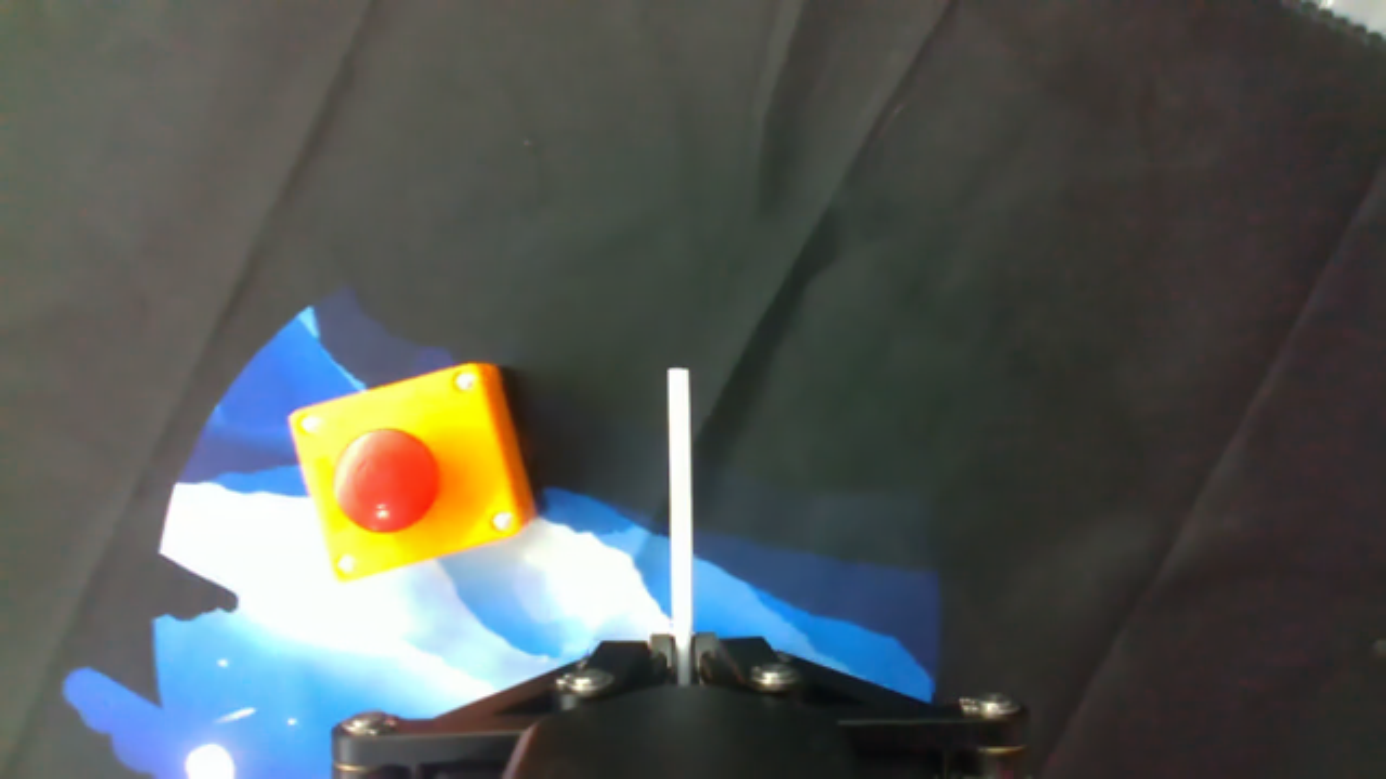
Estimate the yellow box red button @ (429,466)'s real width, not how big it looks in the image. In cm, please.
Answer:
8.2cm.
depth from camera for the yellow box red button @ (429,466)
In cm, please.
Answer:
36.9cm.
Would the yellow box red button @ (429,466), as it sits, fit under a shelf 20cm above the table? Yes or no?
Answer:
Yes.
